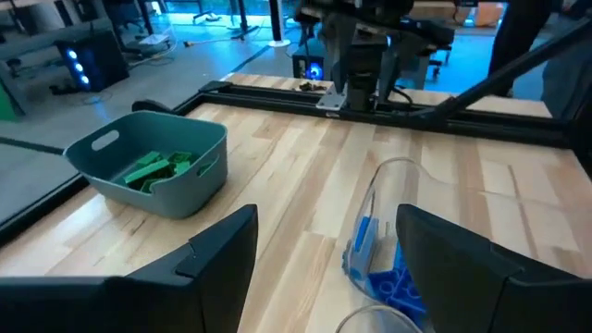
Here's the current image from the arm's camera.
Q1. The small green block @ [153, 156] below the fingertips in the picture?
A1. no

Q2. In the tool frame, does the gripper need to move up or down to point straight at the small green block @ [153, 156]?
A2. down

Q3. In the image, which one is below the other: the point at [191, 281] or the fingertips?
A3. the point at [191, 281]

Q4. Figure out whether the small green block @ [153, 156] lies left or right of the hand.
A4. left

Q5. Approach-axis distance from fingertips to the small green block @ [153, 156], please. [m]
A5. 0.360

